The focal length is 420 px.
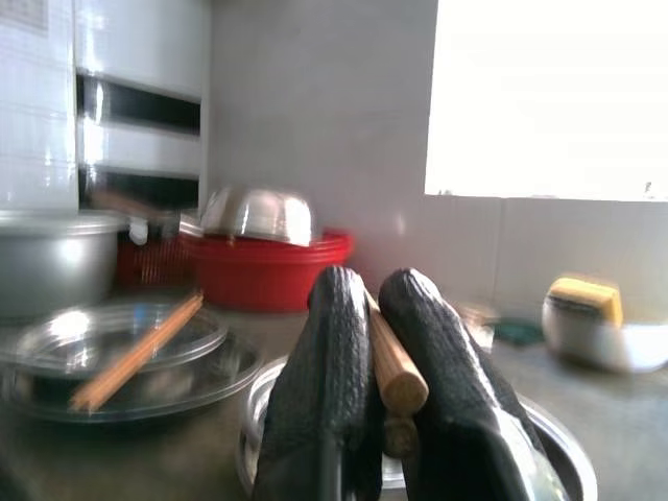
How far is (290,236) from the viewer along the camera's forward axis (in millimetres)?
627

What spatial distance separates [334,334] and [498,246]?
0.636 meters

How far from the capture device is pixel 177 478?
0.818ft

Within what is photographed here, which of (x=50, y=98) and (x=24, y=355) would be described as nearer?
(x=24, y=355)

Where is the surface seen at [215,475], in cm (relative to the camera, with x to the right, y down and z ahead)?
(-7.3, 14.0, 25.4)

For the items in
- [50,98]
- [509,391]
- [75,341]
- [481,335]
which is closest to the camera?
[509,391]

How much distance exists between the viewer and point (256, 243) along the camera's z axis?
0.603 metres

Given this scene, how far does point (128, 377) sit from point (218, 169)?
835 millimetres

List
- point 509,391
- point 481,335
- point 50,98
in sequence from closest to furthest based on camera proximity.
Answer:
point 509,391, point 481,335, point 50,98

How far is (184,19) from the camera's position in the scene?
3.231 ft

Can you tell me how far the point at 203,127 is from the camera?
3.449 feet

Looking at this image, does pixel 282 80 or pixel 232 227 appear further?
pixel 282 80

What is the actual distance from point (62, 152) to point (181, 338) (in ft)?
2.237

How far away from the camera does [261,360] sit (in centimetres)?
36.1

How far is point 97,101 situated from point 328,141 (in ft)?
1.598

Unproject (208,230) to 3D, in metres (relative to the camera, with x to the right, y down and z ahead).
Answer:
(-0.184, -0.020, 0.609)

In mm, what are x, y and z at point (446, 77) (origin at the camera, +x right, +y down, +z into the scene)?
(193, -292, 742)

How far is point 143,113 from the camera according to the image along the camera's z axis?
3.080ft

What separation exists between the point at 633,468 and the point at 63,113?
1.005m

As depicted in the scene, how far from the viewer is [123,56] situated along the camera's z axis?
898 millimetres

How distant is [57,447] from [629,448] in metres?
0.400

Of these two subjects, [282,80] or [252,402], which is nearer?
[252,402]

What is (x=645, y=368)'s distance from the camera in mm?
454
